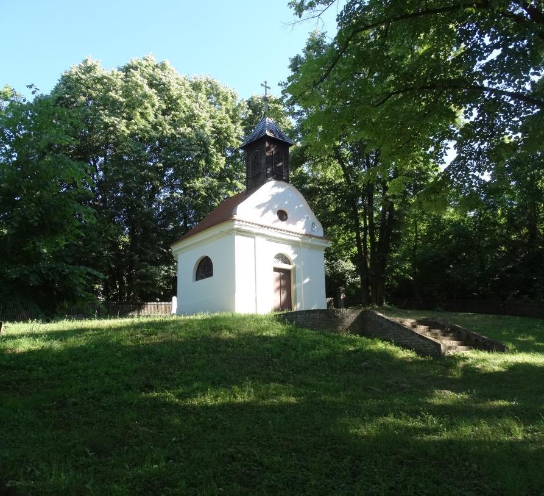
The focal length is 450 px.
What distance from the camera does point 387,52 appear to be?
877 cm

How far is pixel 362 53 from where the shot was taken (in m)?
8.66

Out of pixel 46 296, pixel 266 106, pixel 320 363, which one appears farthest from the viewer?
pixel 266 106

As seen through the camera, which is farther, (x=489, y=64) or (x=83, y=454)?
(x=489, y=64)

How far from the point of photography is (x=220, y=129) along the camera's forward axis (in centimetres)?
3244

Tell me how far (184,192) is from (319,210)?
9371 millimetres

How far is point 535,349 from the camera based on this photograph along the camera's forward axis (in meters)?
14.5

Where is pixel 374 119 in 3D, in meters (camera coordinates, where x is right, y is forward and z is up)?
(2.09, 9.12, 2.61)

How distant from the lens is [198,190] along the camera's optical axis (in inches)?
1162

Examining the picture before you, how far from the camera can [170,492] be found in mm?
4715

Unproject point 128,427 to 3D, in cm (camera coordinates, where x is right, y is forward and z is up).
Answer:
(-208, 650, -260)

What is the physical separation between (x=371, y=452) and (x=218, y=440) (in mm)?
2052

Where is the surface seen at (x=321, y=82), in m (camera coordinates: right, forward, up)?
(1.01, 9.09, 3.37)

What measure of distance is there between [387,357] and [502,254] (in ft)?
69.0

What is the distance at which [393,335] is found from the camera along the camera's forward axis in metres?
13.8

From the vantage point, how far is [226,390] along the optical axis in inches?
327

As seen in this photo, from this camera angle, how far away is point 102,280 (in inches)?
318

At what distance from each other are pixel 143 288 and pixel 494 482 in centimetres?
2414

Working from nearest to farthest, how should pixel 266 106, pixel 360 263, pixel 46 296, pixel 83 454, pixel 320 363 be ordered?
pixel 83 454, pixel 46 296, pixel 320 363, pixel 266 106, pixel 360 263

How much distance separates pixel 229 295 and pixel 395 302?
691 inches

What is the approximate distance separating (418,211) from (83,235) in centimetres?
746

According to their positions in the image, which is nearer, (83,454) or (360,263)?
(83,454)

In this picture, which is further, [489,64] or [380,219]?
[380,219]
